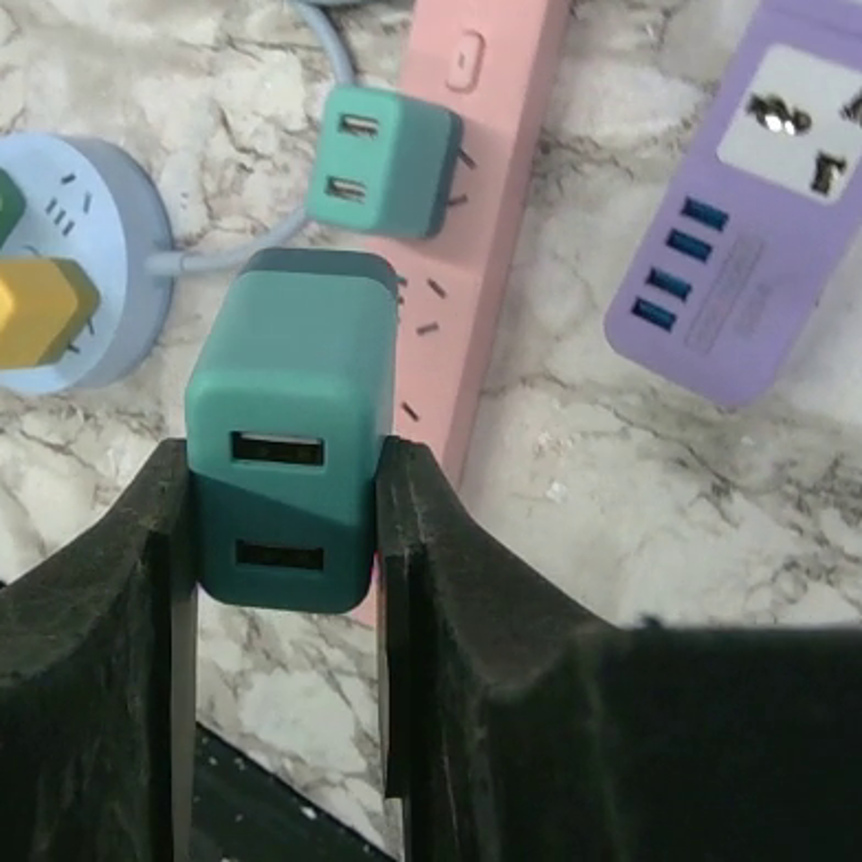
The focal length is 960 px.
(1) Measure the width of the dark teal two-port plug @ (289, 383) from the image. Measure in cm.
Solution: 2.5 cm.
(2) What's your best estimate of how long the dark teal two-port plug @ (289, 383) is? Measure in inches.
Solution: 1.9 in.
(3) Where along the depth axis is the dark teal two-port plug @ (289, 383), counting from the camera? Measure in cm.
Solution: 12.2 cm.
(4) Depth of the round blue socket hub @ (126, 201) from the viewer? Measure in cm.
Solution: 37.4 cm.
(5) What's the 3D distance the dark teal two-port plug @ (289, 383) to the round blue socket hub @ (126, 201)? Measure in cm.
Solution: 27.0 cm.
